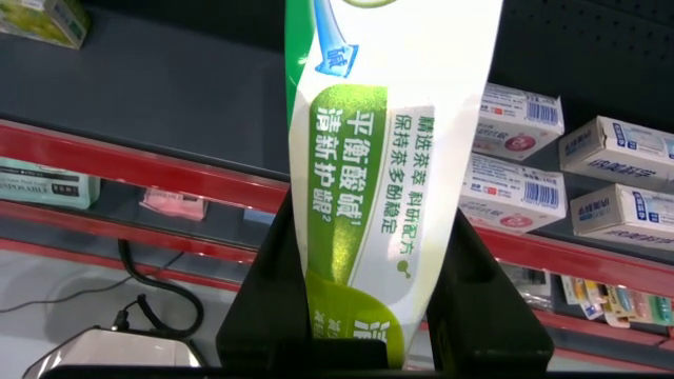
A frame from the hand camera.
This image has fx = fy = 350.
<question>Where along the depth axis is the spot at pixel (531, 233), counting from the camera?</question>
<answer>348 millimetres</answer>
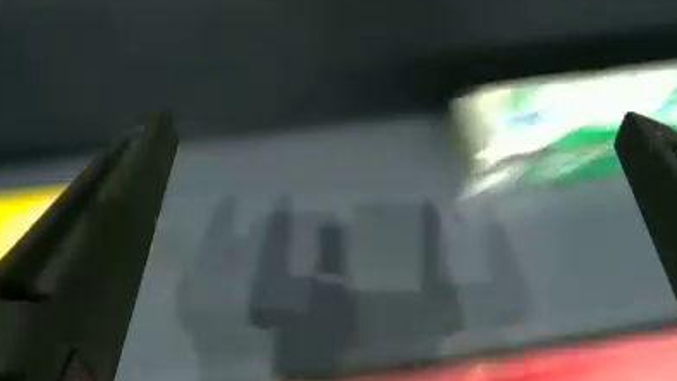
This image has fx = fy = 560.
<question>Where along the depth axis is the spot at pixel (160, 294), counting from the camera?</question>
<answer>266 millimetres</answer>
